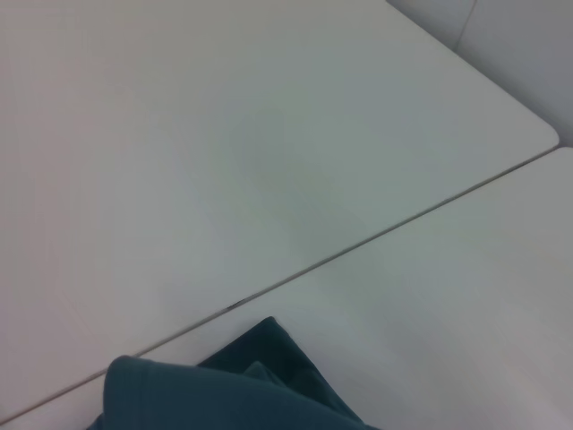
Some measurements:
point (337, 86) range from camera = 63 cm
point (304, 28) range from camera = 70 cm
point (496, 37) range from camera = 67 cm
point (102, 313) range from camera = 40 cm
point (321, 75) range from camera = 64 cm
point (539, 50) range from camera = 63 cm
